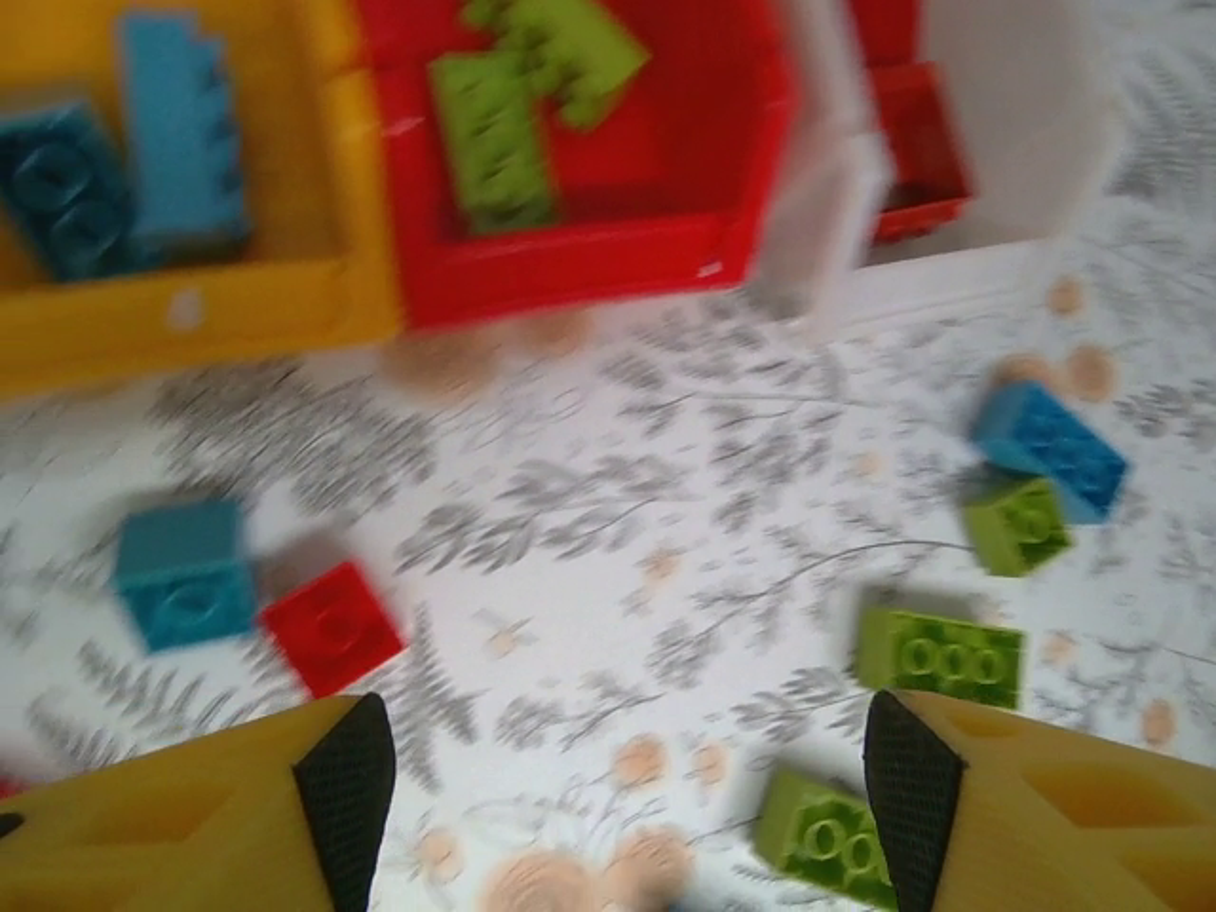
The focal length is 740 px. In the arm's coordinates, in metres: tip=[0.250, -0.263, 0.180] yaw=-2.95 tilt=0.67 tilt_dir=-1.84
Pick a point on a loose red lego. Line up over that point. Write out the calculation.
Loose red lego: pixel (329, 622)
Going straight down, the gripper lands at: (463, 626)
Error right in the image ≈ -0.041 m
Error up in the image ≈ 0.005 m
Image right, in the arm's axes = (cos(yaw), sin(yaw)) = (cos(-2.95), sin(-2.95)) = (-0.982, -0.190)
Image up, in the arm's axes = (-sin(yaw), cos(yaw)) = (0.190, -0.982)
Move = error right × image right + error up × image up = -0.041 × (-0.982, -0.190) + 0.005 × (0.190, -0.982) = (0.041, 0.003) m
Target = tip + move = (0.250, -0.263) + (0.041, 0.003) = (0.291, -0.260) m
Distance to move = √(0.041² + 0.003²) = 0.041 m
Lined up before the move (within 0.02 m)? 0.041 ≥ 0.02, so no
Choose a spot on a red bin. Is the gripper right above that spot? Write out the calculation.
Red bin: pixel (570, 276)
Going straight down, the gripper lands at: (463, 626)
Error right in the image ≈ 0.028 m
Error up in the image ≈ 0.111 m
Image right, in the arm's axes = (cos(yaw), sin(yaw)) = (cos(-2.95), sin(-2.95)) = (-0.982, -0.190)
Image up, in the arm's axes = (-sin(yaw), cos(yaw)) = (0.190, -0.982)
Move = error right × image right + error up × image up = 0.028 × (-0.982, -0.190) + 0.111 × (0.190, -0.982) = (-0.006, -0.114) m
Target = tip + move = (0.250, -0.263) + (-0.006, -0.114) = (0.244, -0.377) m
Distance to move = √((-0.006)² + (-0.114)²) = 0.114 m
Lined up (within 0.02 m)? 0.114 ≥ 0.02, so no
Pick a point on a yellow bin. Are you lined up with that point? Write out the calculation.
Yellow bin: pixel (192, 304)
Going straight down, the gripper lands at: (463, 626)
Error right in the image ≈ -0.078 m
Error up in the image ≈ 0.091 m
Image right, in the arm's axes = (cos(yaw), sin(yaw)) = (cos(-2.95), sin(-2.95)) = (-0.982, -0.190)
Image up, in the arm's axes = (-sin(yaw), cos(yaw)) = (0.190, -0.982)
Move = error right × image right + error up × image up = -0.078 × (-0.982, -0.190) + 0.091 × (0.190, -0.982) = (0.094, -0.075) m
Target = tip + move = (0.250, -0.263) + (0.094, -0.075) = (0.344, -0.338) m
Distance to move = √(0.094² + (-0.075)²) = 0.120 m
Lined up (within 0.02 m)? 0.120 ≥ 0.02, so no
